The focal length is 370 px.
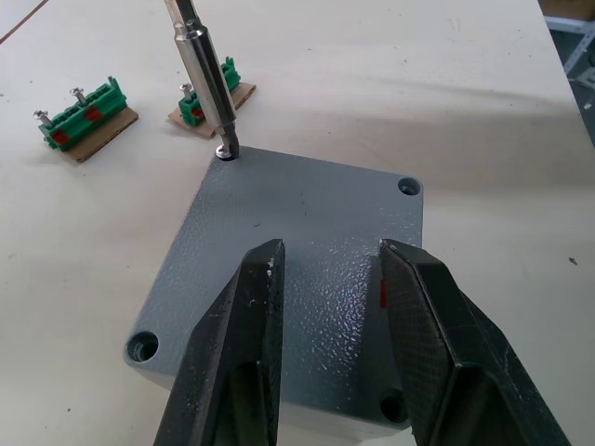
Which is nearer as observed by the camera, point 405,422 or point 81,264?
point 405,422

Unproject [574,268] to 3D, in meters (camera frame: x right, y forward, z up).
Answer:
(0.134, 0.177, -0.022)

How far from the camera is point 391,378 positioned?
0.280ft

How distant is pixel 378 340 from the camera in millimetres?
91

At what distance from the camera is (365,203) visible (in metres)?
0.12

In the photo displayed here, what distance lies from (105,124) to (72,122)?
1.9 cm

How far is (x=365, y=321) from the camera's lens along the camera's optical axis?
94mm

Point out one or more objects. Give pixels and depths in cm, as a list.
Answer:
- lid [307, 269]: 10.2 cm

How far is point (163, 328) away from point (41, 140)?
0.567 ft

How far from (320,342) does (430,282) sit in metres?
0.03

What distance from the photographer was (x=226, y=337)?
0.06m

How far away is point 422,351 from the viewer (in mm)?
69

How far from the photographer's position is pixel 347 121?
22.4 cm

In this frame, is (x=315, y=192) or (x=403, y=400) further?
(x=315, y=192)

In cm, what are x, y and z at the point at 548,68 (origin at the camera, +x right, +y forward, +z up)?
(18.3, 26.7, 11.4)

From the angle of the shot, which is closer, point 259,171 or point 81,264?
point 259,171

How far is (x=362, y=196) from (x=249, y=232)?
0.124ft

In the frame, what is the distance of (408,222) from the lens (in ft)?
0.37
